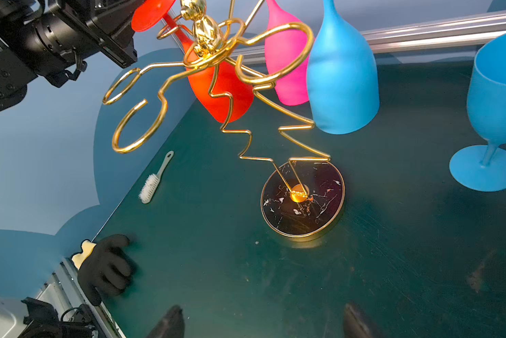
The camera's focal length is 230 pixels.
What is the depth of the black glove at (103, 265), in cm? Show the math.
Physical span ~ 13.9 cm
Edge pixels: (99, 242), (109, 297)
Span in the image = sqrt((109 - 99)**2 + (297 - 242)**2) = 56 px
Distance from the camera = focal length * physical span / span in the image = 230 * 13.9 / 56 = 57.1 cm
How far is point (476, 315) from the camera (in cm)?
26.0
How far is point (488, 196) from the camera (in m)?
0.311
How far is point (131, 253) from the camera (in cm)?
57.0
